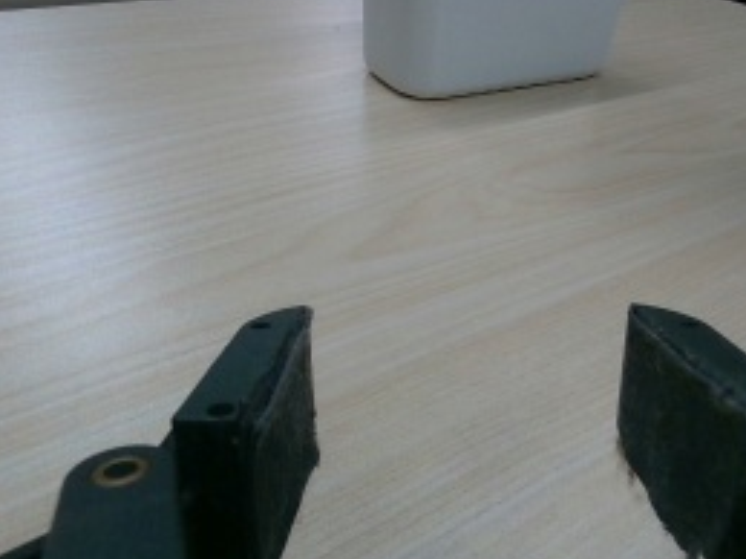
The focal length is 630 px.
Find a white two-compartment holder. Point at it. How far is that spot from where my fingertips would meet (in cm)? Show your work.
Where the fingertips would meet: at (473, 346), depth ≈ 11.4 cm
White two-compartment holder: at (482, 24), depth ≈ 31.4 cm
Forward = object depth − fingertip depth = 31.4 − 11.4 = 20.0 cm
Right of the fingertips ≈ 2.1 cm
Down from the fingertips ≈ -14.9 cm
Distance = √(forward² + right² + down²) = √(20.0² + 2.1² + (-14.9)²) = 25.0 cm
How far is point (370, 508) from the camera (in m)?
0.141
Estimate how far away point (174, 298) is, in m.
0.192
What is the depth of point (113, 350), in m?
0.173
